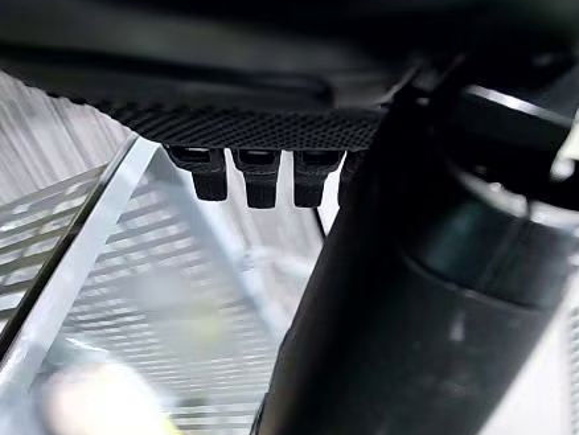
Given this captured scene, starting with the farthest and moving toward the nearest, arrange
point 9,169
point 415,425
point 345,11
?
point 9,169, point 415,425, point 345,11

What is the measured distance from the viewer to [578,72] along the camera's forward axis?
0.05 metres

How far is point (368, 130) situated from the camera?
0.09 m

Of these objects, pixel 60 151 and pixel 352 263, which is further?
pixel 60 151

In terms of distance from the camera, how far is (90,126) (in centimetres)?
102.9

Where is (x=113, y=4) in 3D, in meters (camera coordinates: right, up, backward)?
(-0.019, 0.023, -0.047)

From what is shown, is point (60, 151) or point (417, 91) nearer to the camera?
point (417, 91)

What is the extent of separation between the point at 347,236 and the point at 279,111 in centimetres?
2.4

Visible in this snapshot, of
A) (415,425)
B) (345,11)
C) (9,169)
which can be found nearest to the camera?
(345,11)

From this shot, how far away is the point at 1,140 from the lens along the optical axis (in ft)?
2.67

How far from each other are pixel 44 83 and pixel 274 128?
0.04 meters

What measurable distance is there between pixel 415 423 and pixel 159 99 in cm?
6.8

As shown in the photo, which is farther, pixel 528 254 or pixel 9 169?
pixel 9 169

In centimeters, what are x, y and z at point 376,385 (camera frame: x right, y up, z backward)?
(1.5, -2.8, -6.5)

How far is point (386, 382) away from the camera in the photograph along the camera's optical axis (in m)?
0.06

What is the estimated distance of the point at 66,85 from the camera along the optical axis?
0.06m

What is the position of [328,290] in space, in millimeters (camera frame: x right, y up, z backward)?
(7, -13, -68)

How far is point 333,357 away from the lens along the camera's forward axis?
0.219 ft

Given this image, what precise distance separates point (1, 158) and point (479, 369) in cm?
96.0

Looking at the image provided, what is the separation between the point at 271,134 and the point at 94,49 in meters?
0.04

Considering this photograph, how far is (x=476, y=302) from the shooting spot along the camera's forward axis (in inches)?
2.14

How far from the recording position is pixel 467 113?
0.05m

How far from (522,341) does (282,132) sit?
61mm
